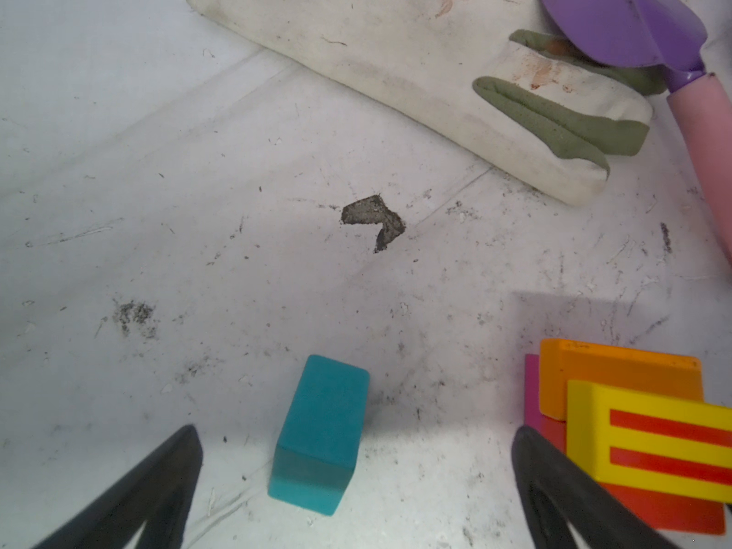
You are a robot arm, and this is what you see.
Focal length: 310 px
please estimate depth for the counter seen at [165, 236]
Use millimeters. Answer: Its depth is about 153mm.
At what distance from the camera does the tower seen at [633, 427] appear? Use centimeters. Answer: I'd say 10.4cm.
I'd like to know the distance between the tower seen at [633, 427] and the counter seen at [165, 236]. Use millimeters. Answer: My estimate is 204mm.
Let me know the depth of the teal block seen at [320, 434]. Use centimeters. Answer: It's 11.8cm away.
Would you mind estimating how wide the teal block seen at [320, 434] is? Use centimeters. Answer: Looks like 3.0cm.
